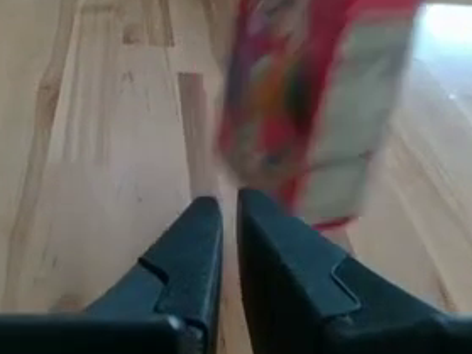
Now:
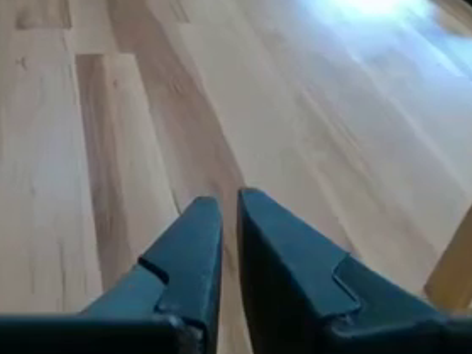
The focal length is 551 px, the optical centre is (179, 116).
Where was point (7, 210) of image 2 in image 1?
[116, 213]
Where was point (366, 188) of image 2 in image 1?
[457, 226]
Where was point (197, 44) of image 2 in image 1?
hidden
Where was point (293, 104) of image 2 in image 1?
[386, 136]
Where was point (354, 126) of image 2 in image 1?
[447, 163]
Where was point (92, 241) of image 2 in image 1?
hidden
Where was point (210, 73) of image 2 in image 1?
hidden
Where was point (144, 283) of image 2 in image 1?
on the gripper
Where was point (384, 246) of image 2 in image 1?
out of view
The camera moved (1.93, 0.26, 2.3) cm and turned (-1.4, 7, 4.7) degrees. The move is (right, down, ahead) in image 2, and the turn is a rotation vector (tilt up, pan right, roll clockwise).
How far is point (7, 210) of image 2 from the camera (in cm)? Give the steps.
Same point in image 1: (116, 213)
Lens distortion: small
Without the rotation = (116, 213) rotated by (1.4, -7, -4.7) degrees = (55, 209)
Shift in x = 55 − 7 = 48 px
Pixels from centre = 55 − 179 = -124 px
Depth = (focal length × move right − pixels from centre × move ahead) ÷ shift = (551 × 1.93 − (-124) × 2.3) ÷ 48 = (1063.43 − (-285.2)) ÷ 48 = 1348.63 ÷ 48 = 28.1 cm
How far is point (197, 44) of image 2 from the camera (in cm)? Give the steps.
Same point in image 1: hidden, so can't triangulate
Depth by eye ≈ 43.9 cm
